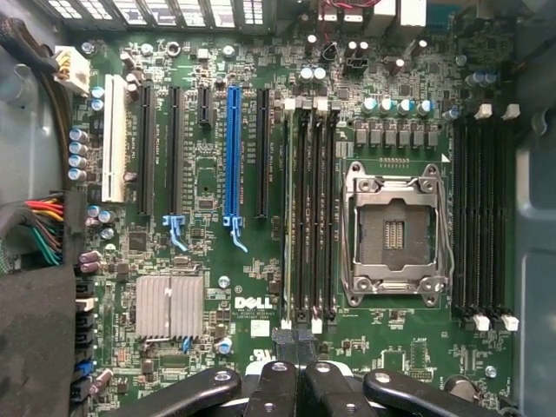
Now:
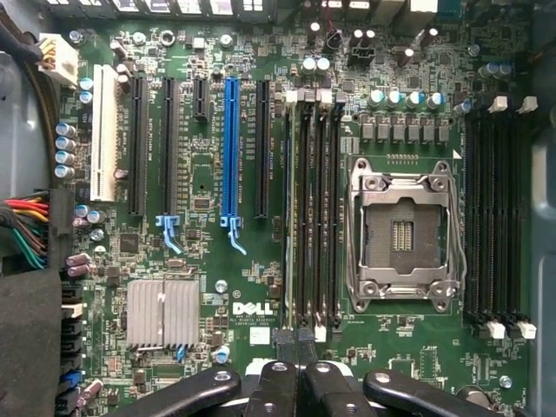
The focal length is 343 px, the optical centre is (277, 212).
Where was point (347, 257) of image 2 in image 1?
[341, 254]
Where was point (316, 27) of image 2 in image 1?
[313, 39]
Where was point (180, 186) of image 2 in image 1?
[185, 188]
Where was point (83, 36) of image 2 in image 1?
[94, 47]
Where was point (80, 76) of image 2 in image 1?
[92, 84]
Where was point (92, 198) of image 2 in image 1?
[103, 199]
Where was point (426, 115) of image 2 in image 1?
[416, 121]
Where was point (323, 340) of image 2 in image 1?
[319, 331]
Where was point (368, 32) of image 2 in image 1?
[362, 44]
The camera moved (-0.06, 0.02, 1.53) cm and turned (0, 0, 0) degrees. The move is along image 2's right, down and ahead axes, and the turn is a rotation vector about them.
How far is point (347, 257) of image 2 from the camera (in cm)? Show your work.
Same point in image 1: (341, 254)
Lens distortion: small
Corrected for the turn = (341, 254) rotated by (0, 0, 0) degrees = (341, 254)
Parallax in x = 341 - 347 = -6 px, too small to triangulate
Depth ≈ 23.1 cm
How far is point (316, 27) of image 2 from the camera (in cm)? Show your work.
Same point in image 1: (313, 39)
Lens distortion: small
Corrected for the turn = (313, 39) rotated by (0, 0, 0) degrees = (313, 39)
Parallax in y = 39 - 27 = 12 px
Pixels from centre = 39 - 212 = -173 px
Depth = (focal length * move down - pixels from centre * move ahead) / parallax = (343 * 0.02 - (-173) * 1.53) / 12 = (6.86 - (-264.69)) / 12 = 271.55 / 12 = 22.6 cm
